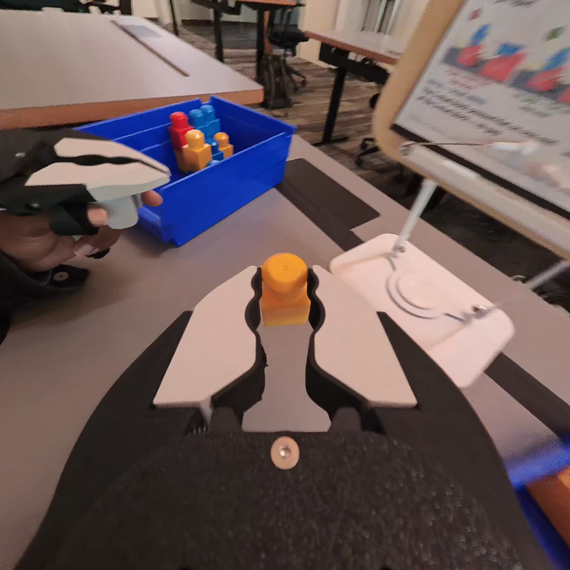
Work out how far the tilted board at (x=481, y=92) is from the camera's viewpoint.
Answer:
About 20.6cm
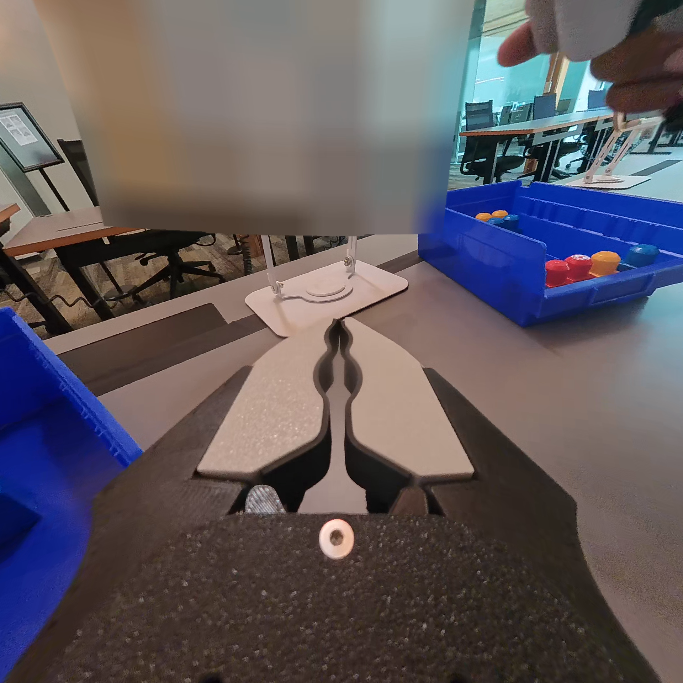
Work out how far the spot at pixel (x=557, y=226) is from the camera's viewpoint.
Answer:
About 45.8cm
